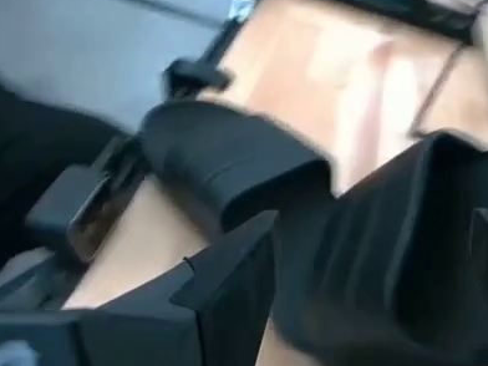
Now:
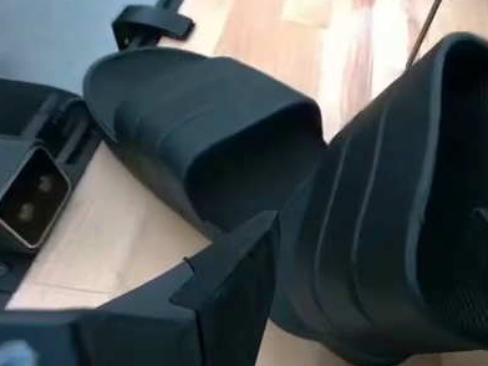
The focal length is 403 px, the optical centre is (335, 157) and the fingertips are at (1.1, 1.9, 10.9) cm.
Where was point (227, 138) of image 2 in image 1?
[256, 186]
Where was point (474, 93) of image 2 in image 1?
[454, 171]
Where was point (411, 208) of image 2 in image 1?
[394, 250]
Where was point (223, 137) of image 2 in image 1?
[254, 185]
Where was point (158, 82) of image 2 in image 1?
[202, 132]
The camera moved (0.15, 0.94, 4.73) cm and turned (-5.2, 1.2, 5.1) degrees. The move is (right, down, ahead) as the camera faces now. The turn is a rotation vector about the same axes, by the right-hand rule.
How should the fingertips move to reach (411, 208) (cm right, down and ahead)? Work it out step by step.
Match in image 1: (394, 250)
Lens distortion: small
Without the rotation = (394, 250) rotated by (5.2, -1.2, -5.1) degrees = (391, 207)
Disparity in x = 391 - 411 = -20 px
Pixels from centre = 391 - 335 = 56 px
Depth = (focal length * move right - pixels from centre * move ahead) / disparity = (403 * 0.15 - 56 * 4.73) / (-20) = (60.45 - 264.88) / (-20) = -204.43 / (-20) = 10.2 cm
Right of the camera = (x - centre x) * depth / focal length = (411 - 335) * 10.2 / 403 = 1.9 cm
Down from the camera = (y - centre y) * depth / focal length = (208 - 157) * 10.2 / 403 = 1.3 cm
From the fingertips = (right, down, depth) - fingertips = (1.9, 1.3, 10.2) - (1.1, 1.9, 10.9) = (0.8, -0.6, -0.7) cm
Between the fingers? yes
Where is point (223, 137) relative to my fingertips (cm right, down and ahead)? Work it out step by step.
Match in image 1: (254, 185)
Lens distortion: small
Without the rotation = (254, 185) rotated by (5.2, -1.2, -5.1) degrees = (247, 156)
Disparity in x = 247 - 223 = 24 px
Pixels from centre = 247 - 335 = -88 px
Depth = (focal length * move right - pixels from centre * move ahead) / disparity = (403 * 0.15 - (-88) * 4.73) / 24 = (60.45 - (-416.24)) / 24 = 476.69 / 24 = 19.9 cm
Right of the camera = (x - centre x) * depth / focal length = (223 - 335) * 19.9 / 403 = -5.5 cm
Down from the camera = (y - centre y) * depth / focal length = (137 - 157) * 19.9 / 403 = -1.0 cm
From the fingertips = (right, down, depth) - fingertips = (-5.5, -1.0, 19.9) - (1.1, 1.9, 10.9) = (-6.6, -2.9, 9.0) cm
Between the fingers? no
